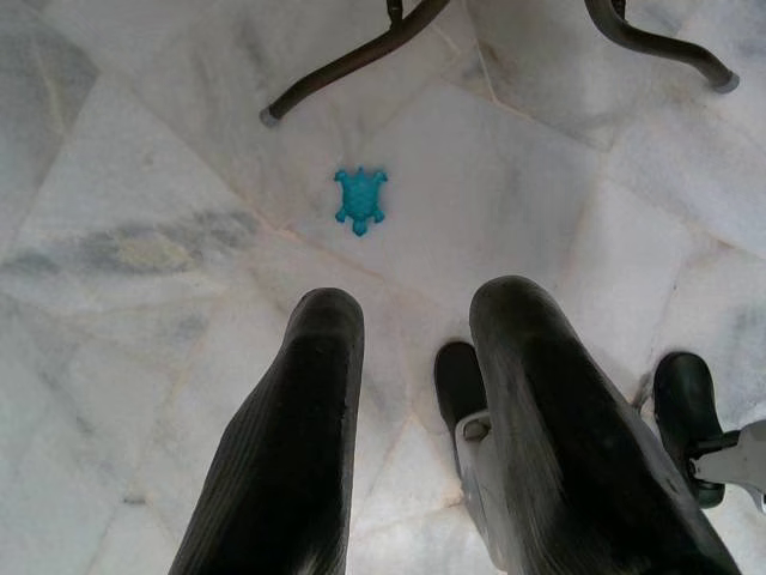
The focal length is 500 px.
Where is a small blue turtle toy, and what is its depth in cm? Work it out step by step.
Pixel: (360, 186)
Opposite edges: (360, 168), (360, 235)
Size in pixels = 235 - 168 = 67 px
Physical size ≈ 9.0 cm
Distance = focal length * physical size / size in pixels = 500 * 9.0 / 67 = 67.2 cm
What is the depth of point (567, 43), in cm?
67.6
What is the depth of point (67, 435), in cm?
68.7
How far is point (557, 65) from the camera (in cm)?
67.4
